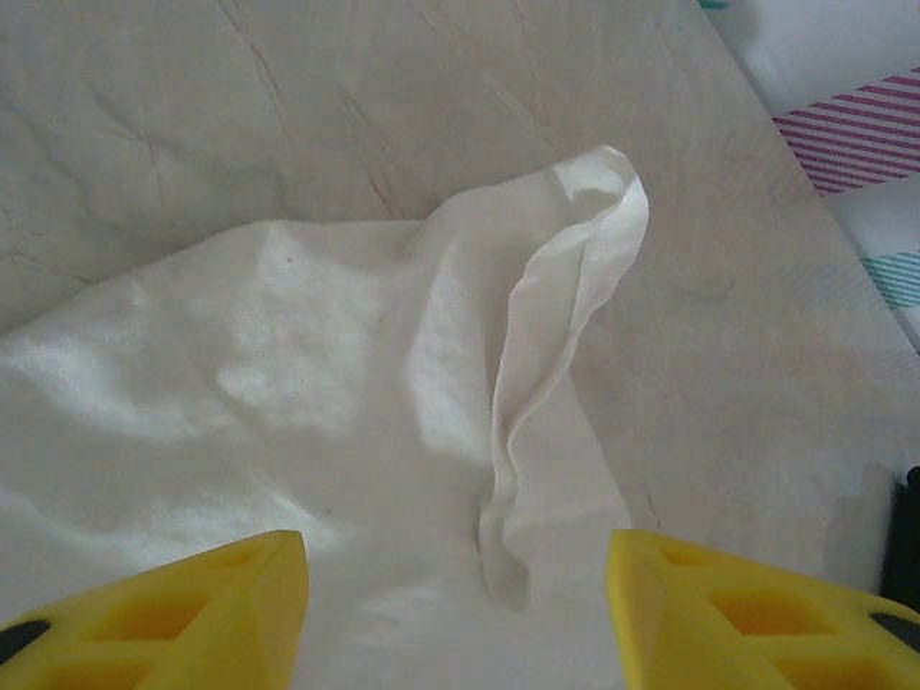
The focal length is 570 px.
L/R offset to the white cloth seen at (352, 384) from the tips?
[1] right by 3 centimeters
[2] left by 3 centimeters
2
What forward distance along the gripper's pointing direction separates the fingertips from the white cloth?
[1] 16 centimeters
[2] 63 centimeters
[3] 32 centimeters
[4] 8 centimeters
4
